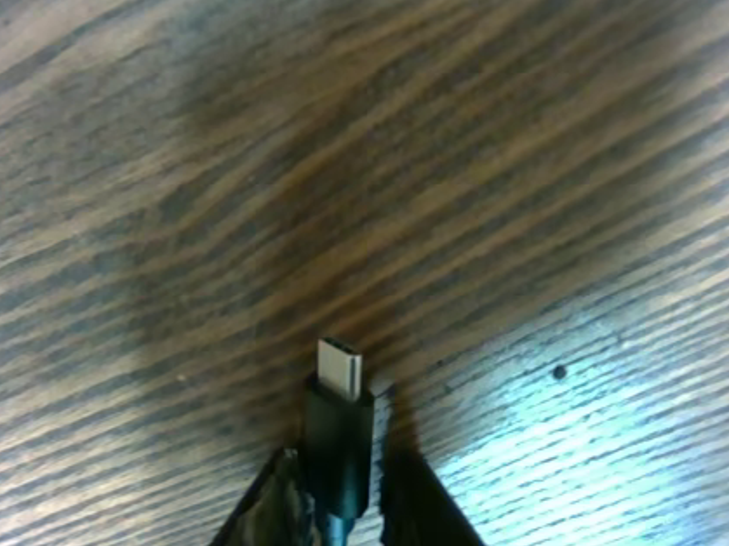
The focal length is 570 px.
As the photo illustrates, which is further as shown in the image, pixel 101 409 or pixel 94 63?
pixel 101 409

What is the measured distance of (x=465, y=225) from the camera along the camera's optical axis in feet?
0.255

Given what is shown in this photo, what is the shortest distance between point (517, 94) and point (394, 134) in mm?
16

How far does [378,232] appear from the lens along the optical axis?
79 mm

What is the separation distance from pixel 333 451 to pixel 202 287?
0.103 ft

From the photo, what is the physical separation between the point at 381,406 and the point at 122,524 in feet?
0.186

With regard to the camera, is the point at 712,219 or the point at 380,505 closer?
the point at 712,219

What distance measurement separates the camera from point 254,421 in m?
0.094

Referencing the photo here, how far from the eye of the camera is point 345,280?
8.2 centimetres

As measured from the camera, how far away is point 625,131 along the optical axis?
7.1cm

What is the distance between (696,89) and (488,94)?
2.6 centimetres

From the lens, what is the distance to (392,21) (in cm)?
6.8

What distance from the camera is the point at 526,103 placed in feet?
0.232

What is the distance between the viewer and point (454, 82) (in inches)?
2.76

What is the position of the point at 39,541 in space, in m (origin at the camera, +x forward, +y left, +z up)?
(0.108, 0.063, -0.052)

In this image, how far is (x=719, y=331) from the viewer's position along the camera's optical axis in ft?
0.270

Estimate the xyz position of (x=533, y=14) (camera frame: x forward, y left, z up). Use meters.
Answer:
(0.067, -0.020, 0.031)

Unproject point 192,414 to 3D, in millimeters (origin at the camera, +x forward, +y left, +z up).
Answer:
(94, 29, -24)

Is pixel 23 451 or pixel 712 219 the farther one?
pixel 23 451

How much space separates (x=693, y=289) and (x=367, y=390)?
0.049 meters

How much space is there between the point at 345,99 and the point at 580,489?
7.5 cm
